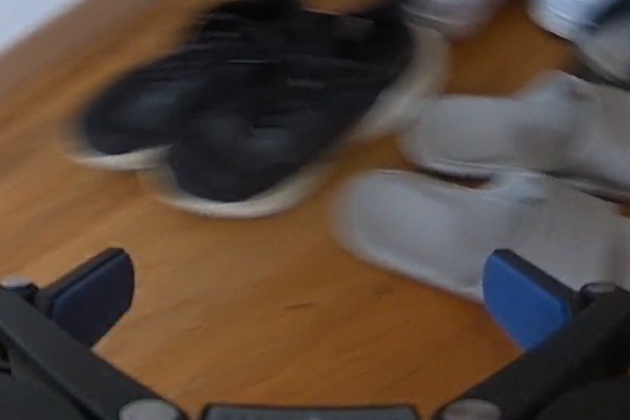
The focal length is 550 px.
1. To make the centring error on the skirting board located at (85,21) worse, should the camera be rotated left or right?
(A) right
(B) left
(A) right
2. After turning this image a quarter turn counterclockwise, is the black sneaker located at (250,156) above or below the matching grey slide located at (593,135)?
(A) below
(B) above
(A) below
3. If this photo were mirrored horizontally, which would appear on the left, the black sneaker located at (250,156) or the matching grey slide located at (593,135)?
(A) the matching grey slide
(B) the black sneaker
(A) the matching grey slide
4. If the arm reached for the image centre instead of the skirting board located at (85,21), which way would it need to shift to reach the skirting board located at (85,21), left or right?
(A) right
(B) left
(B) left
